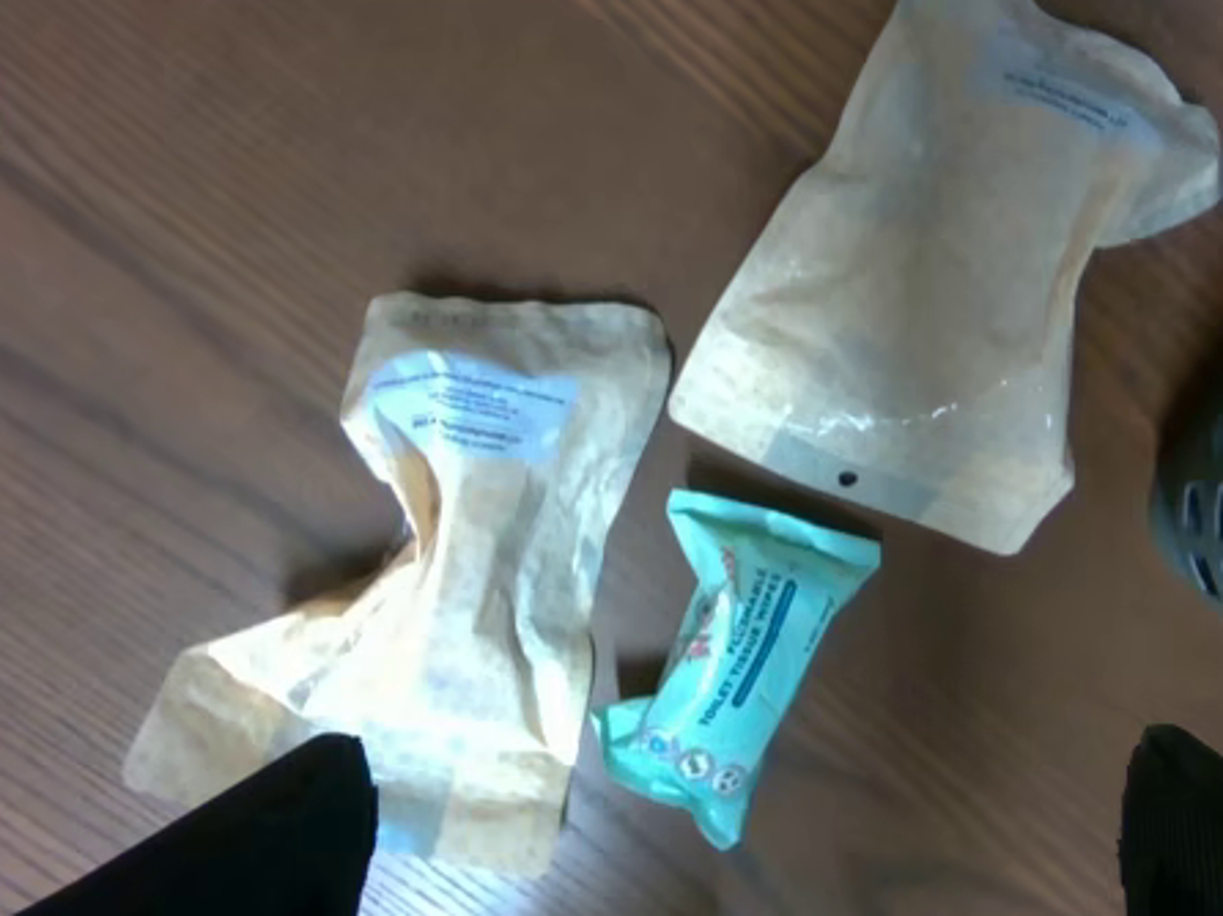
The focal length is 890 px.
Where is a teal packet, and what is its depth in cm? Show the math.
Position in the image: (780, 569)
Endpoints: (640, 793), (782, 514)
Apparent size = sqrt((782 - 640)^2 + (793 - 514)^2) = 313 px
True size ≈ 11.9 cm
Distance = focal length * true size / apparent size = 890 * 11.9 / 313 = 33.8 cm
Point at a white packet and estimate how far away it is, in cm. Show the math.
Position in the image: (1024, 152)
Endpoints: (843, 495), (1079, 30)
Apparent size = sqrt((1079 - 843)^2 + (495 - 30)^2) = 521 px
True size ≈ 20.4 cm
Distance = focal length * true size / apparent size = 890 * 20.4 / 521 = 34.8 cm
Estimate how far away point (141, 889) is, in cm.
6.1
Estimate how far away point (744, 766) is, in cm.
33.0
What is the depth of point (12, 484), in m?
0.347
